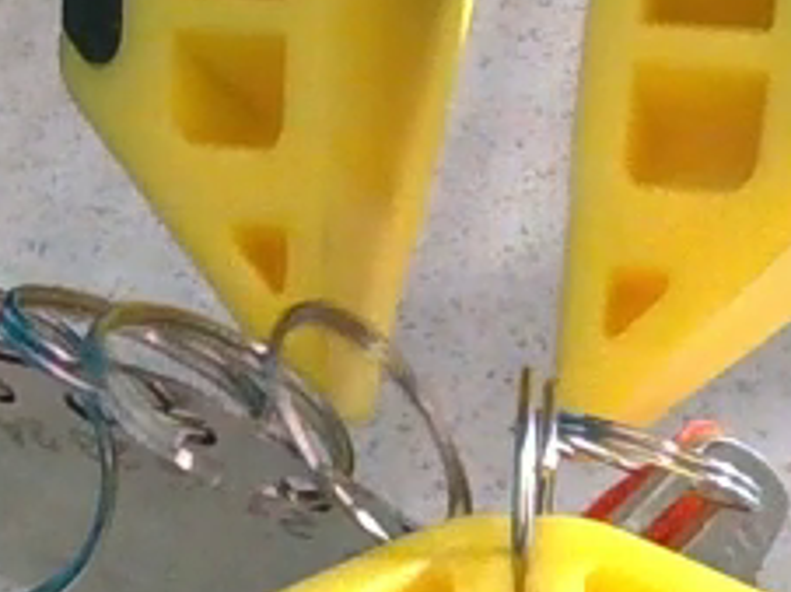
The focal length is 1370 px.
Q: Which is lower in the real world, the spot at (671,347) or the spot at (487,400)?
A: spot at (487,400)
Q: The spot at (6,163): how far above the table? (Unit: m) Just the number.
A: 0.000
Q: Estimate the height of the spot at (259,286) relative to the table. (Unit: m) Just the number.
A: 0.203
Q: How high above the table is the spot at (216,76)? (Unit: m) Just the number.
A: 0.215
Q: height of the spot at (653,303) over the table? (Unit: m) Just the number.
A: 0.202
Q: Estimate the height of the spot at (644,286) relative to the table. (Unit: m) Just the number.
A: 0.203
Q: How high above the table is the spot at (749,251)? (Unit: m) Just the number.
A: 0.206
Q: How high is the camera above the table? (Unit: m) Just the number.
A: 0.280
